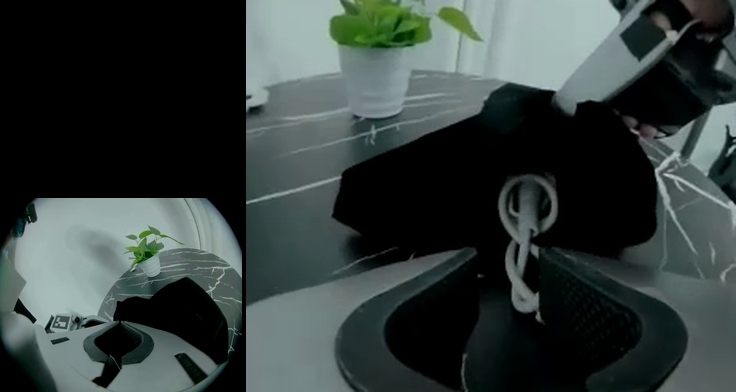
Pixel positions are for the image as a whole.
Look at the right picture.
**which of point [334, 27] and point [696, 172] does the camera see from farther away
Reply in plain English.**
Point [696, 172] sits farther back.

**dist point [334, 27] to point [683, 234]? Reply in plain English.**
roughly 44.8 cm

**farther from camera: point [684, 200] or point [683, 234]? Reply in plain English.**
Point [684, 200] is deeper.

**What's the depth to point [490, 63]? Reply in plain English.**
Depth: 74.2 cm.

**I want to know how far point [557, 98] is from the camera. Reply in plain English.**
The depth is 13.0 cm.

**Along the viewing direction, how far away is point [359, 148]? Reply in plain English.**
Roughly 24.5 cm from the viewpoint.

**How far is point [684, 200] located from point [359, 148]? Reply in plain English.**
Best guess: 38.1 cm.

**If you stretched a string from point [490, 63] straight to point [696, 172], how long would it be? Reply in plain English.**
My estimate is 69.6 cm.

